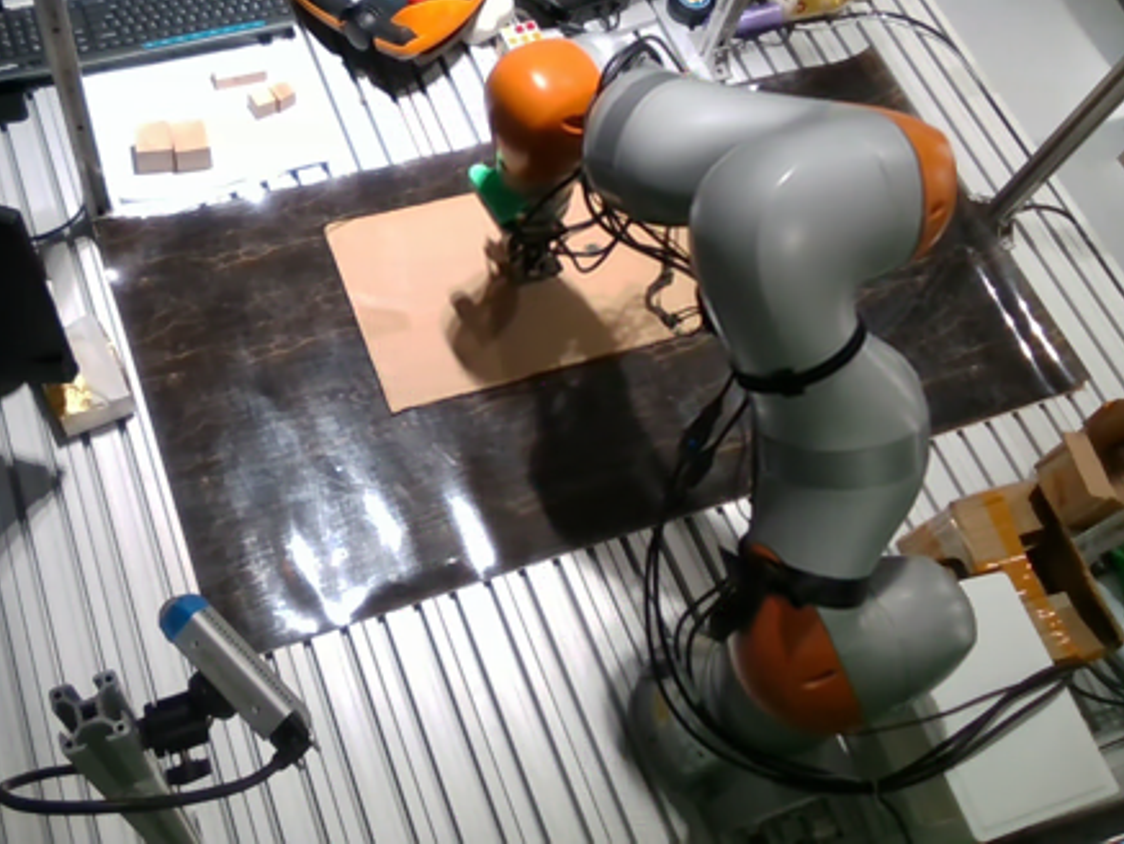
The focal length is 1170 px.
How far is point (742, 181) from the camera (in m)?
0.848
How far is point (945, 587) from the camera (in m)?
1.007
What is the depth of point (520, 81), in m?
1.149
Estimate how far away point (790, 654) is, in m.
0.944
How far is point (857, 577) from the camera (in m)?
0.927
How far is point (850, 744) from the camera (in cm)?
96.8
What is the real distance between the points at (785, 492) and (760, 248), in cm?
22.0
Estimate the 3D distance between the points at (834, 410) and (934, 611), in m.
0.226
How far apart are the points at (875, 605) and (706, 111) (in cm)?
43.1
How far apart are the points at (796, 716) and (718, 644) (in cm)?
8.5
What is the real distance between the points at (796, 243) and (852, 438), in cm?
16.9
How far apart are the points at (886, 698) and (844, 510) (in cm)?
16.5
